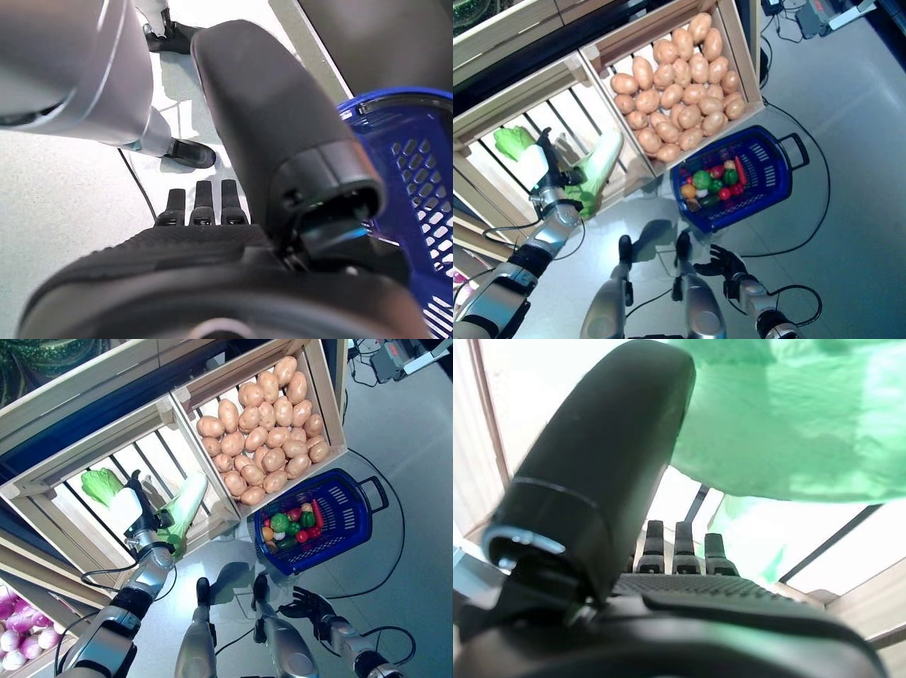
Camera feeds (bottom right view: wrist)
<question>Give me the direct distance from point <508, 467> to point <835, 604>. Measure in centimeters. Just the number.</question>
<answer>42.4</answer>
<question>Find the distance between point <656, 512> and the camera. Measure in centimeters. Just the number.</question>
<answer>30.7</answer>
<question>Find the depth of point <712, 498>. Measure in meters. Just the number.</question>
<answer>0.274</answer>
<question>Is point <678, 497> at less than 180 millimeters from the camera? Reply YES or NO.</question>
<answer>NO</answer>
